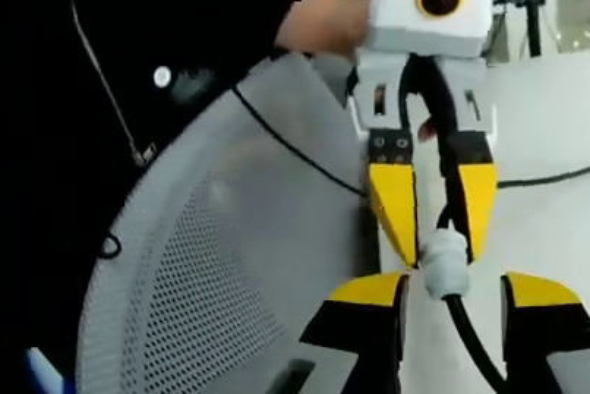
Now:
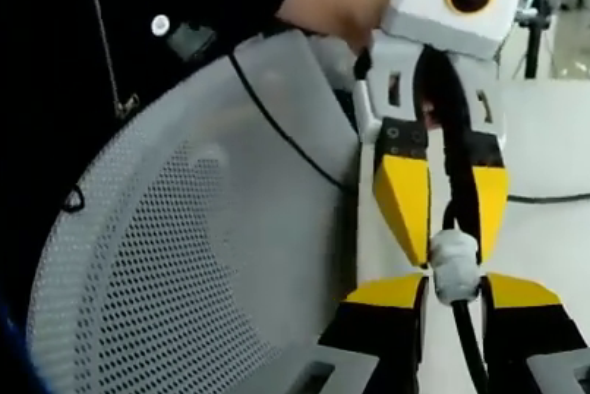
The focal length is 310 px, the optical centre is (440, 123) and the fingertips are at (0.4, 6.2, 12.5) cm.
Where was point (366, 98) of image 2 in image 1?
[354, 113]
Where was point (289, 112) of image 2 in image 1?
[298, 130]
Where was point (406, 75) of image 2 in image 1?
[391, 85]
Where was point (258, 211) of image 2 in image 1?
[279, 227]
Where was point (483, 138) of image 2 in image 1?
[469, 137]
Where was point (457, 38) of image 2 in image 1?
[436, 43]
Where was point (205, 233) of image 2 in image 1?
[232, 256]
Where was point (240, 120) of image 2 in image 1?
[252, 146]
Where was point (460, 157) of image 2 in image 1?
[450, 157]
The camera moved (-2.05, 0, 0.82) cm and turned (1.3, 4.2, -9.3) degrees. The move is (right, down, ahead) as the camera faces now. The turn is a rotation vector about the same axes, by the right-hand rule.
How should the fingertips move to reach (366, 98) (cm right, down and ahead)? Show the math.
In image 1: (354, 113)
Lens distortion: small
Without the rotation = (354, 113) rotated by (-1.3, -4.2, 9.3) degrees = (331, 104)
Disparity in x = 331 - 366 = -35 px
Pixels from centre = 331 - 440 = -109 px
Depth = (focal length * move right - pixels from centre * move ahead) / disparity = (310 * (-2.05) - (-109) * 0.82) / (-35) = (-635.5 - (-89.38)) / (-35) = -546.12 / (-35) = 15.6 cm
Right of the camera = (x - centre x) * depth / focal length = (366 - 440) * 15.6 / 310 = -3.7 cm
Down from the camera = (y - centre y) * depth / focal length = (98 - 123) * 15.6 / 310 = -1.3 cm
Offset = (right, down, depth) - fingertips = (-3.7, -1.3, 15.6) - (0.4, 6.2, 12.5) = (-4.1, -7.5, 3.1) cm
Between the fingers? no
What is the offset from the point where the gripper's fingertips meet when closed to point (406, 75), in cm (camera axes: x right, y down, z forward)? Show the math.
In image 1: (391, 85)
Lens distortion: small
Without the rotation = (391, 85) rotated by (-1.3, -4.2, 9.3) degrees = (374, 82)
Disparity in x = 374 - 406 = -32 px
Pixels from centre = 374 - 440 = -66 px
Depth = (focal length * move right - pixels from centre * move ahead) / disparity = (310 * (-2.05) - (-66) * 0.82) / (-32) = (-635.5 - (-54.12)) / (-32) = -581.38 / (-32) = 18.2 cm
Right of the camera = (x - centre x) * depth / focal length = (406 - 440) * 18.2 / 310 = -2.0 cm
Down from the camera = (y - centre y) * depth / focal length = (75 - 123) * 18.2 / 310 = -2.8 cm
Offset = (right, down, depth) - fingertips = (-2.0, -2.8, 18.2) - (0.4, 6.2, 12.5) = (-2.4, -9.0, 5.7) cm
Between the fingers? no
